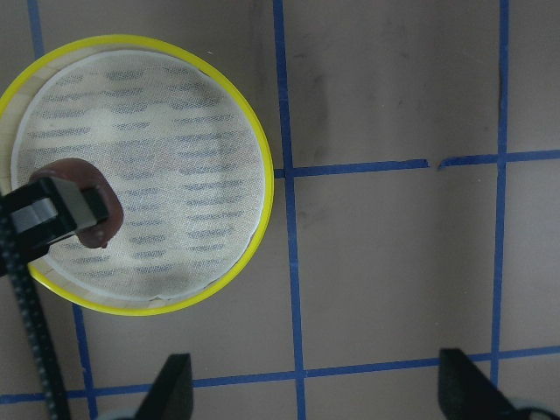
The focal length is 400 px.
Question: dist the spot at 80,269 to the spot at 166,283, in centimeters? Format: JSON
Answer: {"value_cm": 7.5}

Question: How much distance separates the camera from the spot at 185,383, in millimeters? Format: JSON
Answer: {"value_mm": 134}

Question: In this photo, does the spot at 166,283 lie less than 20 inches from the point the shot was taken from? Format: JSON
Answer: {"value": true}

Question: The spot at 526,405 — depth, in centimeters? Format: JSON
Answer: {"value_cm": 50.4}

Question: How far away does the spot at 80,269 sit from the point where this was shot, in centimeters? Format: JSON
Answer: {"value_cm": 35.4}

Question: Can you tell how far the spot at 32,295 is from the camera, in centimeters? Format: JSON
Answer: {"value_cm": 19.3}

